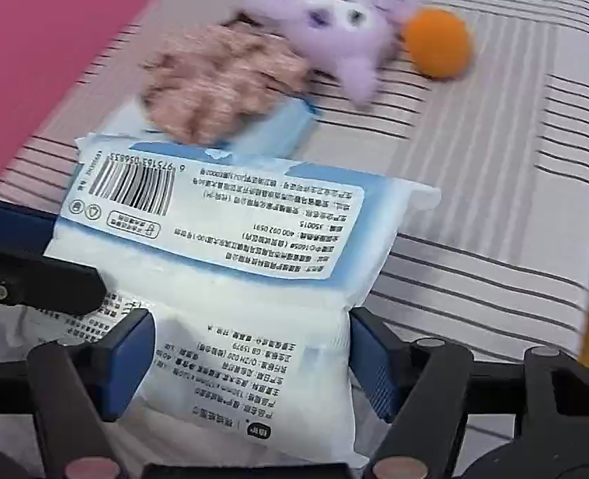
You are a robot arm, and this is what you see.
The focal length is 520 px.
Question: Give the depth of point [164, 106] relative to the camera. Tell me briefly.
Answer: Roughly 0.277 m.

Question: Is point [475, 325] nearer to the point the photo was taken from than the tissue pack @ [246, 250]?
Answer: No.

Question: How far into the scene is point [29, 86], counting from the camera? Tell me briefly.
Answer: Estimated at 0.335 m.

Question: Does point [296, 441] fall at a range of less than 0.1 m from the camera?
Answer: No.

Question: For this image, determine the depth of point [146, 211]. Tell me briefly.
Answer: Approximately 0.178 m.

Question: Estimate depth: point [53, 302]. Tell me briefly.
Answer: Roughly 0.161 m.

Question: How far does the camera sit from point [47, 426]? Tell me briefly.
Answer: About 0.065 m from the camera.

